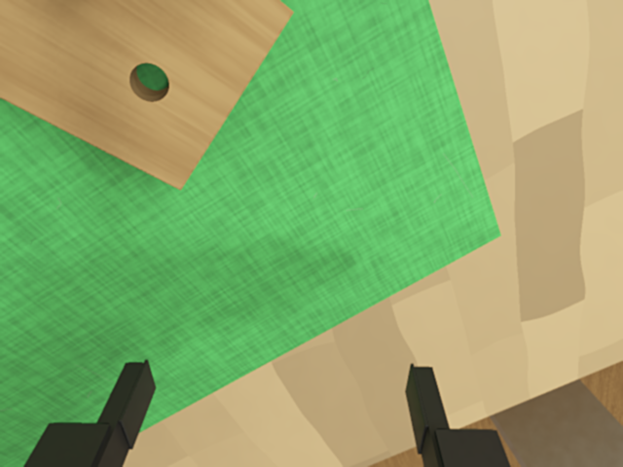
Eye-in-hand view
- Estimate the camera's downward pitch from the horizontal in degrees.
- Approximately 56°.
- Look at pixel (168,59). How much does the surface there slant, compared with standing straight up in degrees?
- Approximately 90°.
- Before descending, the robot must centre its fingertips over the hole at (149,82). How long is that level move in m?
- Approximately 0.081 meters.
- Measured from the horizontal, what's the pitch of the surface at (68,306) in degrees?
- Approximately 0°.
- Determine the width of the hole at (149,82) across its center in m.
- Approximately 0.011 meters.
